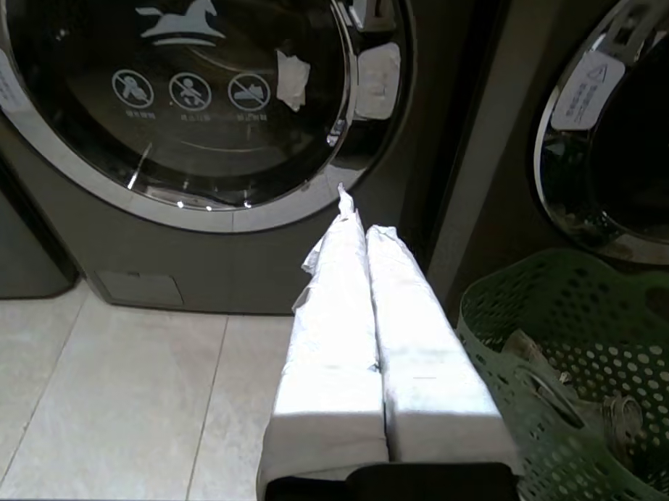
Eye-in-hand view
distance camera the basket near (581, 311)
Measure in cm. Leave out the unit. 82.0
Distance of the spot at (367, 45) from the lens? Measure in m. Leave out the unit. 0.543
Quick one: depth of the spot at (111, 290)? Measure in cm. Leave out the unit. 95.0
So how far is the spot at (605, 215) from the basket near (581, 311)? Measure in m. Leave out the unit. 0.211
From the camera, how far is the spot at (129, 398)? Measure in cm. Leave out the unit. 89.8
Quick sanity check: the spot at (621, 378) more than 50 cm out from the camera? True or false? true
